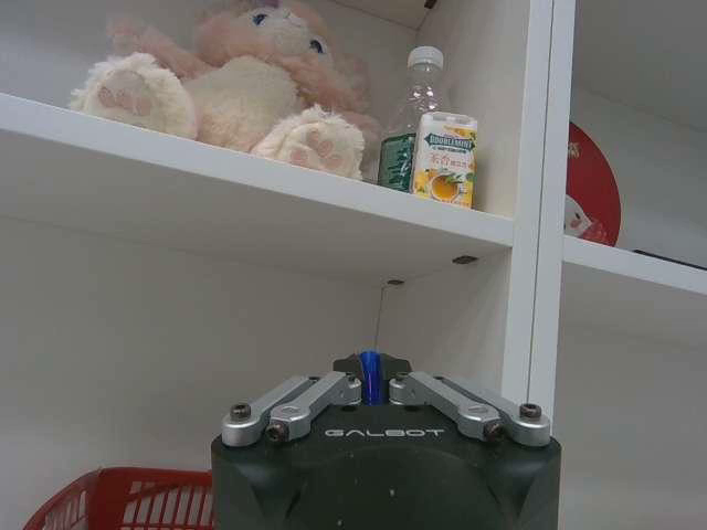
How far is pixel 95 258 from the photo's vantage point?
16.53 inches

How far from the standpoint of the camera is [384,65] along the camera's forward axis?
1.756ft

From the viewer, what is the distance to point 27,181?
0.280 metres

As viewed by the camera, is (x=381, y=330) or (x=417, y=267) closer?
(x=417, y=267)

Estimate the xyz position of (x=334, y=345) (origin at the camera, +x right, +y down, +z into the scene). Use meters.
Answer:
(-0.015, 0.083, 0.473)

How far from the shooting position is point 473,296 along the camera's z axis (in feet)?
0.996

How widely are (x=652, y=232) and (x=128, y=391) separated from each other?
70.2cm

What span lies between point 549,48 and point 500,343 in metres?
0.211

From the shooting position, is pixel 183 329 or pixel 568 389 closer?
pixel 183 329

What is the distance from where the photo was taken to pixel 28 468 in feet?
1.249

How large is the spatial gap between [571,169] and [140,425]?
0.536 metres

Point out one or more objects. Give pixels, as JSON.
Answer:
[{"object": "blue pen", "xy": [371, 371]}]

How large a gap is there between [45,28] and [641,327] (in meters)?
0.723

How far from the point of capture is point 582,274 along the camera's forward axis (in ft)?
1.000

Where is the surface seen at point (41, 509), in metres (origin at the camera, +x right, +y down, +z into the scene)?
(-0.208, 0.163, 0.291)

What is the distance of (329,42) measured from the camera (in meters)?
0.440

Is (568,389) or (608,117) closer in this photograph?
(568,389)

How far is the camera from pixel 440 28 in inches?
18.70
